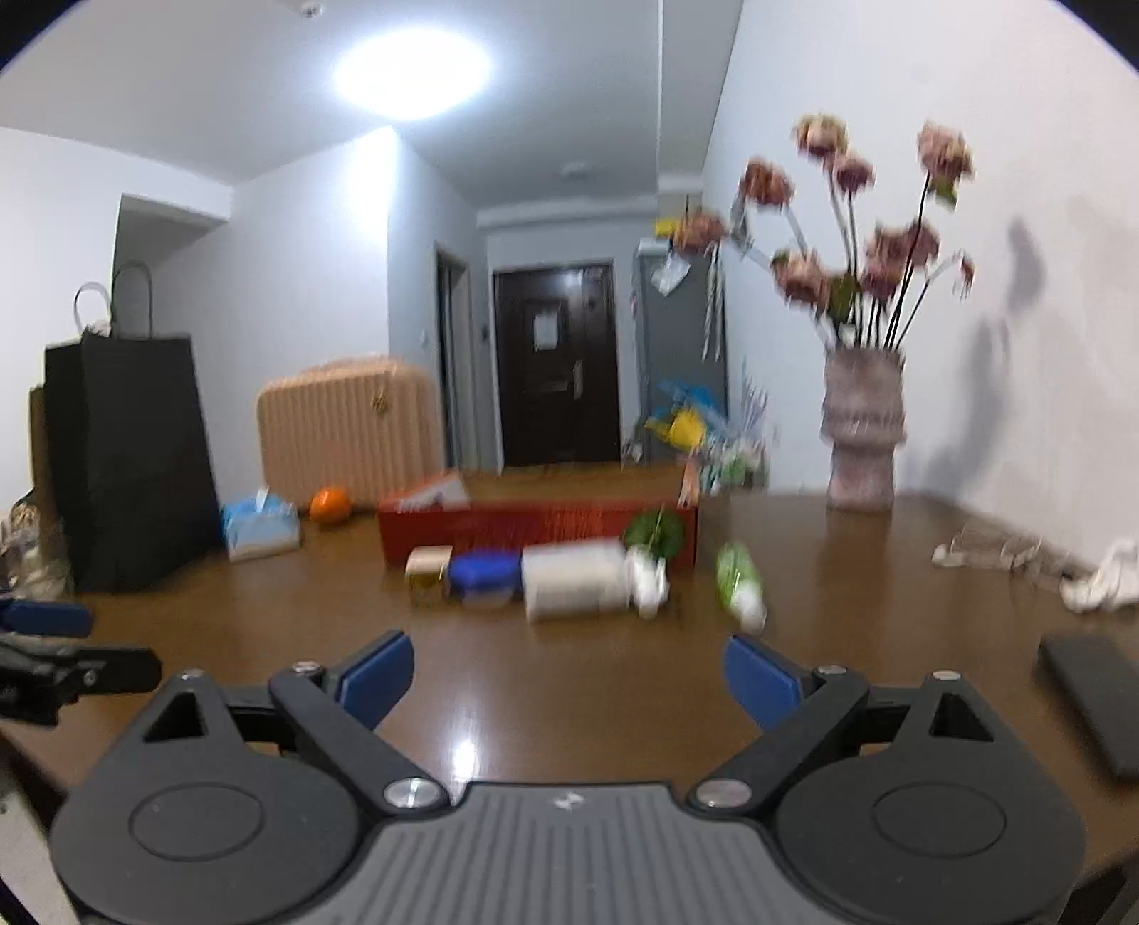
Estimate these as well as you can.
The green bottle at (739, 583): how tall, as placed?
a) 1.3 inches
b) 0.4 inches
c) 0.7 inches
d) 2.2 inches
a
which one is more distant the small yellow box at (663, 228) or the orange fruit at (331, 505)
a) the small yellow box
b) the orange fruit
a
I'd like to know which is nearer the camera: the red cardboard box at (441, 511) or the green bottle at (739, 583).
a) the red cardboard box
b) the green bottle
b
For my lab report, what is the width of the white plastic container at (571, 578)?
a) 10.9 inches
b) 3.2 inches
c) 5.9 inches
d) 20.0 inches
b
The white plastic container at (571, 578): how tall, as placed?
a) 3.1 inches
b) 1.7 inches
b
